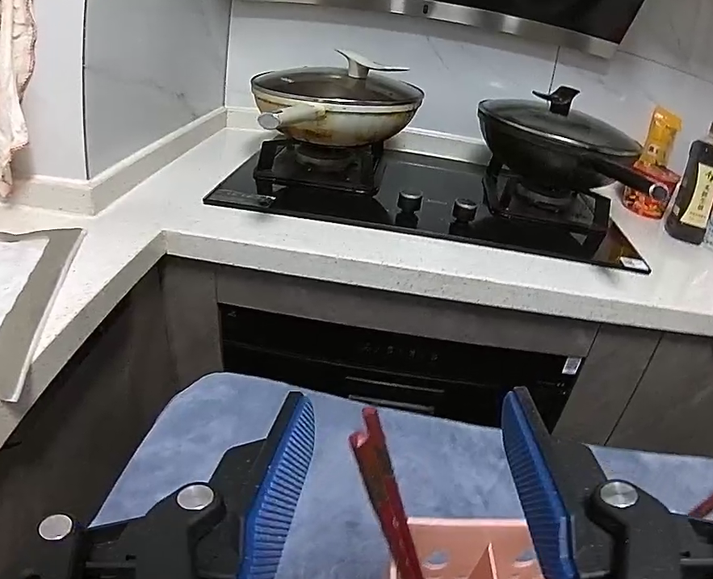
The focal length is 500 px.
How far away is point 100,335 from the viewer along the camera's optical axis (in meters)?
0.581

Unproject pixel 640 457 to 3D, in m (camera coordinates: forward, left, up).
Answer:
(0.479, -0.320, -0.197)

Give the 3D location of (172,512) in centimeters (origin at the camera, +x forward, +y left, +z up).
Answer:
(7.6, 3.3, -3.8)

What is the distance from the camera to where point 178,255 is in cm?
71.9

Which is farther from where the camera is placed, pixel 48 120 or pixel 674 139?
pixel 674 139

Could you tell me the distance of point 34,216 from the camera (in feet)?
2.230

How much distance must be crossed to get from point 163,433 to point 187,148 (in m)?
0.720

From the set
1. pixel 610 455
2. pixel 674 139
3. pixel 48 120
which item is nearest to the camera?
pixel 610 455

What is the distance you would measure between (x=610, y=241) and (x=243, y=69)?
937 mm

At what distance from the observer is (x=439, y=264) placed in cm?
69.7

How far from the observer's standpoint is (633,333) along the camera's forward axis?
27.49 inches

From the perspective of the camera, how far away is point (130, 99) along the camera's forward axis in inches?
29.69

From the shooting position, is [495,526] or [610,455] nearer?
[495,526]

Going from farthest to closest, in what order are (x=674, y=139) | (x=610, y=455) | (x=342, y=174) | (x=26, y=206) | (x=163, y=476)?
(x=674, y=139) → (x=342, y=174) → (x=26, y=206) → (x=610, y=455) → (x=163, y=476)

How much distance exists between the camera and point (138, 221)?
0.707m

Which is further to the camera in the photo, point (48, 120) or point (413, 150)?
point (413, 150)

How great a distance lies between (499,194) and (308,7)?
0.635 m

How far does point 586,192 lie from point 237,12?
2.964ft

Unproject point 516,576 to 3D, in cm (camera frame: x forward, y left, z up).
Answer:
(28.8, -10.4, -19.9)

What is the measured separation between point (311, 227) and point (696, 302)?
0.642 metres

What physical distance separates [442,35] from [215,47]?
1.750ft

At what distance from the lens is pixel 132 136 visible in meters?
0.797

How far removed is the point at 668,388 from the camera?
74.9cm
